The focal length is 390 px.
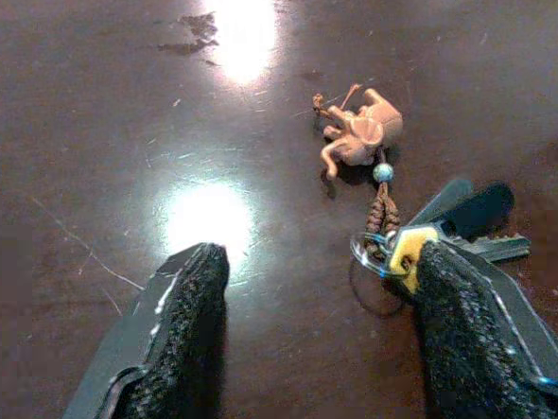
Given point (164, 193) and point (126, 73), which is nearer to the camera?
point (164, 193)

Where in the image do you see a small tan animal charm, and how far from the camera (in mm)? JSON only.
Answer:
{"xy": [360, 129], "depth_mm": 131}

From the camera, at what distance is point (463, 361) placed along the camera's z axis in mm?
77

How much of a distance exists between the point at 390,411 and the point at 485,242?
60 mm

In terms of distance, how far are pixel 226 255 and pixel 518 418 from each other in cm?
8.0

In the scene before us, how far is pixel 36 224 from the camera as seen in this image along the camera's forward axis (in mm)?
122

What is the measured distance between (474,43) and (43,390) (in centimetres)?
21.6

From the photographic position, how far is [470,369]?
0.245 ft

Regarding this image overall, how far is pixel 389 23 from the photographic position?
7.43 inches

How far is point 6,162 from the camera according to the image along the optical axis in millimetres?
134

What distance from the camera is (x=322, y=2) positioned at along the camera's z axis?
19.6cm

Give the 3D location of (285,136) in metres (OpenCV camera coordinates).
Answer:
(0.002, -0.028, 0.148)

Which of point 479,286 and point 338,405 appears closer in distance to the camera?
point 479,286

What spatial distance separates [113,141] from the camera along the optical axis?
0.142 meters

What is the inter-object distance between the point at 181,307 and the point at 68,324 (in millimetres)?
48

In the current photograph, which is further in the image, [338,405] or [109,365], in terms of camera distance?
[338,405]

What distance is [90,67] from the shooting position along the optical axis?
162mm

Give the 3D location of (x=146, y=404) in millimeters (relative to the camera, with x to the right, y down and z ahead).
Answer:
(-23, 33, 65)
